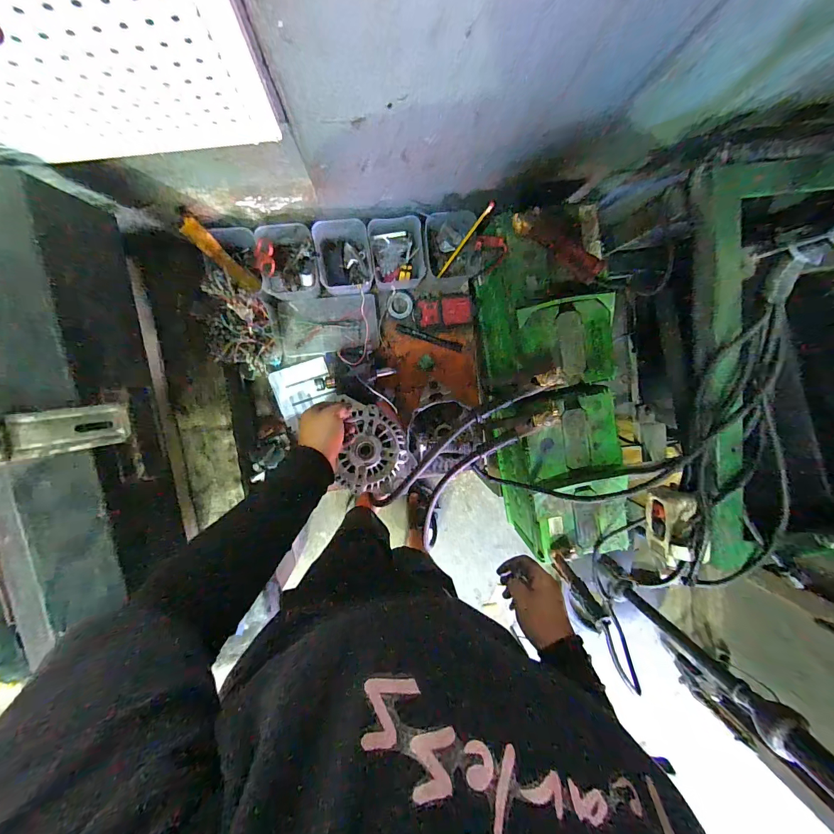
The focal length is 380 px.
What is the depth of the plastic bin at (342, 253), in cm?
65.0
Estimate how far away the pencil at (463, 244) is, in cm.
63.6
